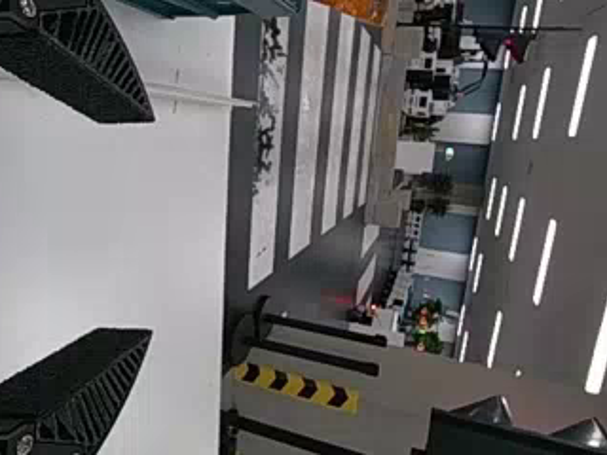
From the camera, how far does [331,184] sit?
427.7 cm

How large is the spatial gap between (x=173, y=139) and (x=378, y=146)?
643.1cm

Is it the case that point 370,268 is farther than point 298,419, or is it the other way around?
point 370,268

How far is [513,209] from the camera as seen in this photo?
8.71 metres

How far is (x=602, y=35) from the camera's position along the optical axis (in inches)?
195.06

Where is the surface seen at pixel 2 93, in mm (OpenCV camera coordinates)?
(-226, -101, 303)

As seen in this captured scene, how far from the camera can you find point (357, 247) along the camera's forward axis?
21.387 ft

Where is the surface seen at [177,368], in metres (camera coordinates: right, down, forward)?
(-0.182, 0.204, 0.590)

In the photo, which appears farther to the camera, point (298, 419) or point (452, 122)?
point (452, 122)

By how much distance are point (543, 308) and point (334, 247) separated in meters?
3.07

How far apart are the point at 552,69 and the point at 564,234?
3.42 m

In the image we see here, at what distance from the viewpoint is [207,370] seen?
26.67 inches

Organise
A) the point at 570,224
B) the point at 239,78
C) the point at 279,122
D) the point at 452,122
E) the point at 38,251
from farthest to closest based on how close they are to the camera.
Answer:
the point at 452,122, the point at 570,224, the point at 279,122, the point at 239,78, the point at 38,251

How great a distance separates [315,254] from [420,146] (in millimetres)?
5240

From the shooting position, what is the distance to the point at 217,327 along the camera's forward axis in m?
0.69

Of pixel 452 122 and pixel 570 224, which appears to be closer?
pixel 570 224

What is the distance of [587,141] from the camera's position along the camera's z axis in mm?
4942

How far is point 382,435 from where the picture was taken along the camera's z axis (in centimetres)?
234.6

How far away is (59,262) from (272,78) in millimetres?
2368

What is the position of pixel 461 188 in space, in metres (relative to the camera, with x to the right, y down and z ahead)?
(5.296, -1.304, 13.812)

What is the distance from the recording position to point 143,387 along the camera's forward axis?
52.0cm

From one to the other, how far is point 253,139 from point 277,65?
553mm

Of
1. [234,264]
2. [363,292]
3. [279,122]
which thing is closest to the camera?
[234,264]
